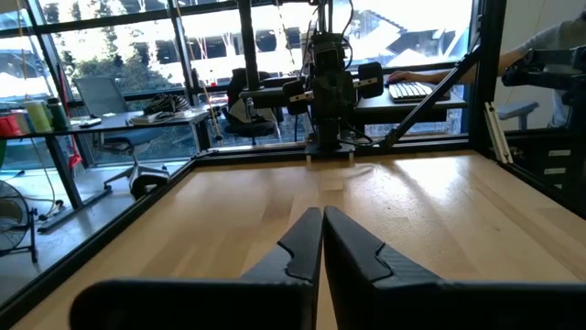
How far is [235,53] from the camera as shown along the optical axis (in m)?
3.074

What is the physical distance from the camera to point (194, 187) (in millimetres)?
662

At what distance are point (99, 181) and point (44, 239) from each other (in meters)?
1.061

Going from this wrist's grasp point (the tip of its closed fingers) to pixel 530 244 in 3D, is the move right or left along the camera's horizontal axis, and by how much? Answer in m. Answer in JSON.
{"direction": "right", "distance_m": 0.291}

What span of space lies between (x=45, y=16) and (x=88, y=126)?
196.6 centimetres

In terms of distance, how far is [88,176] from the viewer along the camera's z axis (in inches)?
128.62

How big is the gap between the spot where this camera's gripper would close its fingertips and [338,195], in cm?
45.5

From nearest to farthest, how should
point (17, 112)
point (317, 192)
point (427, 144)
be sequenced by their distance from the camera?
point (317, 192), point (427, 144), point (17, 112)

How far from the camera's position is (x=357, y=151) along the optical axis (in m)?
0.750

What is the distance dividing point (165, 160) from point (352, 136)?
2991mm

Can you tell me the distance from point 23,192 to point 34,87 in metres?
1.146

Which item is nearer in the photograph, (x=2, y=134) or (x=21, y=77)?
(x=2, y=134)

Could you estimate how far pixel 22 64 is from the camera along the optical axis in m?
3.052

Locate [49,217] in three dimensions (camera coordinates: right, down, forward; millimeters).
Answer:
(-2057, 415, 2456)

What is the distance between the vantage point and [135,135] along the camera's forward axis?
2858mm

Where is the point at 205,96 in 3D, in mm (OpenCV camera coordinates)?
(-975, -770, 3203)

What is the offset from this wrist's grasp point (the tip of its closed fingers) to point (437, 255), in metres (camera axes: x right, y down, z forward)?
(0.169, 0.092, 0.265)

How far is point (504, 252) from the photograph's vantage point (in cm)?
36.6

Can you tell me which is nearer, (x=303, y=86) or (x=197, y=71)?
(x=303, y=86)

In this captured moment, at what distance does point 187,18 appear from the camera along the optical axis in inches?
118.52

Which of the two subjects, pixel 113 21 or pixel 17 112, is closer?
pixel 17 112

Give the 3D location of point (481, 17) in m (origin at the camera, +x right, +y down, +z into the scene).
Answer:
(0.390, -0.316, 0.618)

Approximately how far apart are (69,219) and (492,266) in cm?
302.9

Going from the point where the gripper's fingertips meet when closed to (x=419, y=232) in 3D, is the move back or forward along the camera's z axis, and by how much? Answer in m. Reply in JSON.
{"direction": "forward", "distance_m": 0.314}

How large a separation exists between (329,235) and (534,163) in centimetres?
80.8

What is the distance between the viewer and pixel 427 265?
1.178ft

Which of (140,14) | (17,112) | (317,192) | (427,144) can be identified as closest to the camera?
(317,192)
